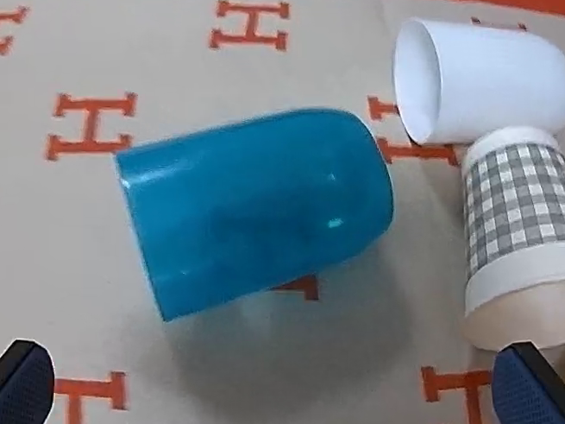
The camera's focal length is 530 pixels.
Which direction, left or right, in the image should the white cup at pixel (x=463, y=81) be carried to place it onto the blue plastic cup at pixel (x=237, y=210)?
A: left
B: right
A
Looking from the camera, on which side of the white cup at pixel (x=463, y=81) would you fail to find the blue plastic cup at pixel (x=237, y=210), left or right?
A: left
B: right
B
